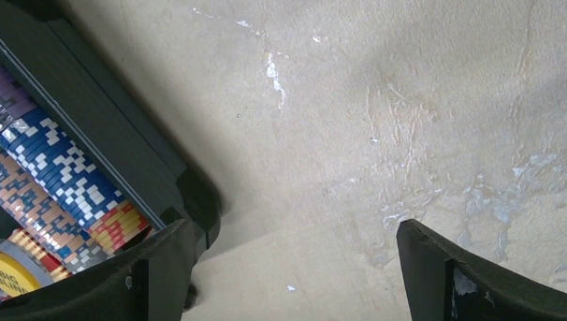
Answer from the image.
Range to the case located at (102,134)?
0.230 m
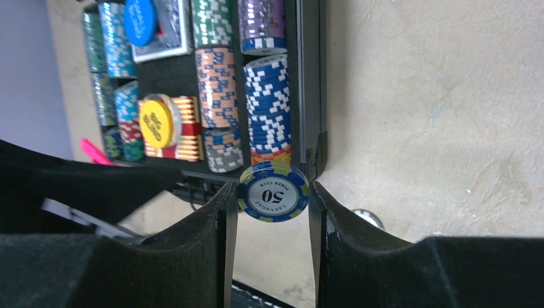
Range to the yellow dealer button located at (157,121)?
0.280 m
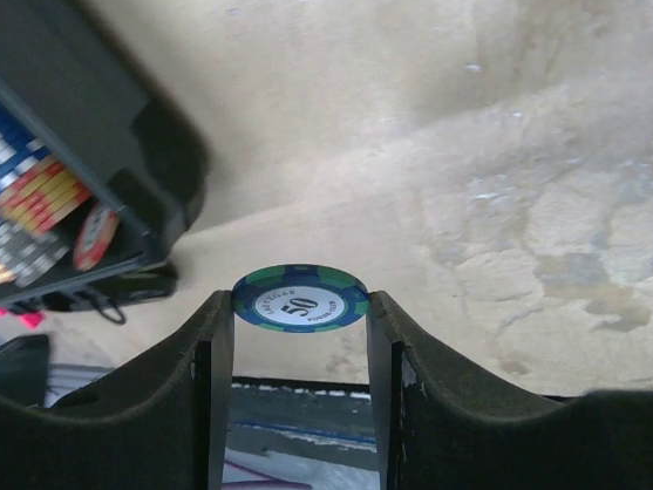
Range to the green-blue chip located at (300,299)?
0.142 m
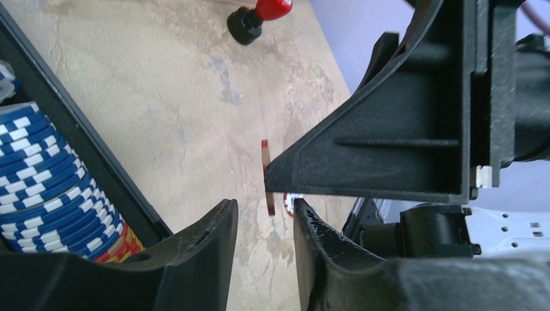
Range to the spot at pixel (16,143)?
0.109 m
